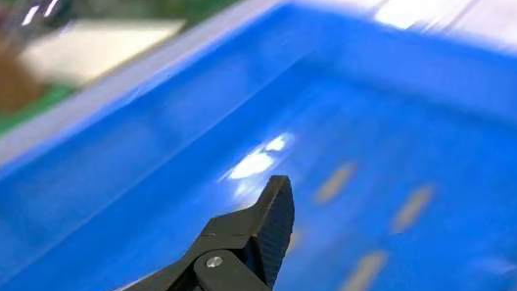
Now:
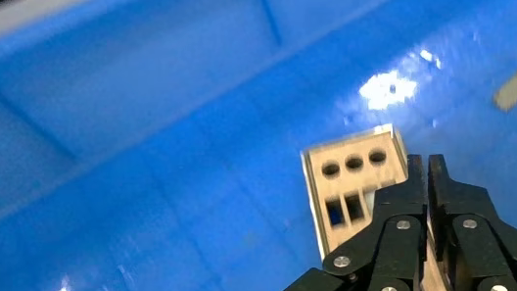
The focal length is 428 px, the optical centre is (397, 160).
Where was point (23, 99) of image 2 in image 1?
out of view
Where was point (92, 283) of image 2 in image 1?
out of view
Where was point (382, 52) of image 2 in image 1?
[137, 210]
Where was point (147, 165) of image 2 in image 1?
out of view
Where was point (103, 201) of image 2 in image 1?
out of view
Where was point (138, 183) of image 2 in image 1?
out of view
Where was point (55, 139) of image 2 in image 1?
out of view
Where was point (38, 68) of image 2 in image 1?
out of view
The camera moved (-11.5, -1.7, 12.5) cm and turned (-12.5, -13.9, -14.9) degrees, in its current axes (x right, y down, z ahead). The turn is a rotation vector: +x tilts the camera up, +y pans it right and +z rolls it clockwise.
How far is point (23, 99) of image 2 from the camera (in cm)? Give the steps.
In image 1: out of view, so can't triangulate
Depth: about 19.4 cm
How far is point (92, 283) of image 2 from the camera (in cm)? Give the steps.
In image 1: out of view, so can't triangulate
Depth: about 20.9 cm
